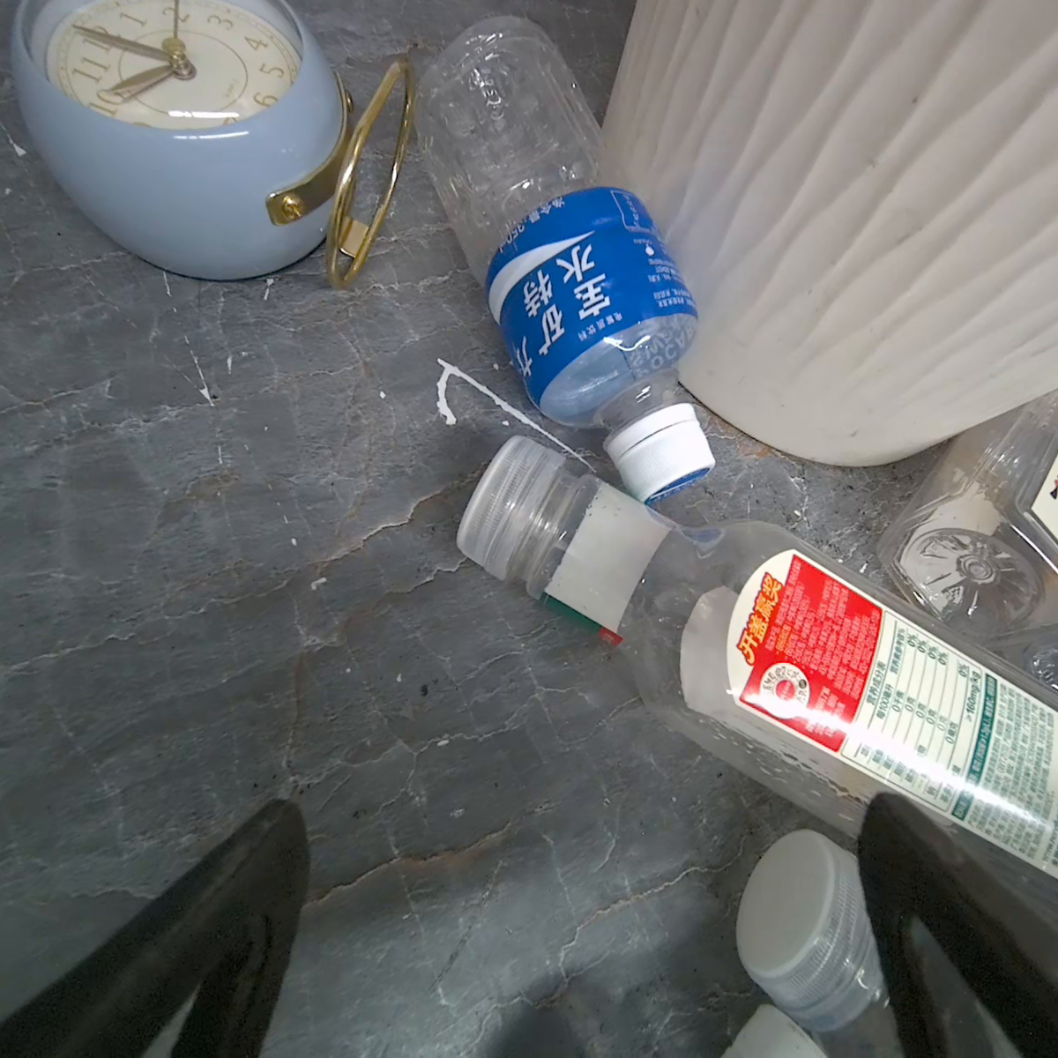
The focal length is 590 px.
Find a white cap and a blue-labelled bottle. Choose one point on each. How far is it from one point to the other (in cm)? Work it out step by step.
White cap: pixel (661, 450), depth ≈ 18.5 cm
Blue-labelled bottle: pixel (591, 302), depth ≈ 17.6 cm
Gap across the image ≈ 4.6 cm
Depth gap = 18.5 - 17.6 = 0.9 cm
Distance = √(gap across the image² + depth gap²) = √(4.6² + 0.9²) = 4.7 cm
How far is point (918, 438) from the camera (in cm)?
24.1
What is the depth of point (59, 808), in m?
0.15
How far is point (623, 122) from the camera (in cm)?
22.5
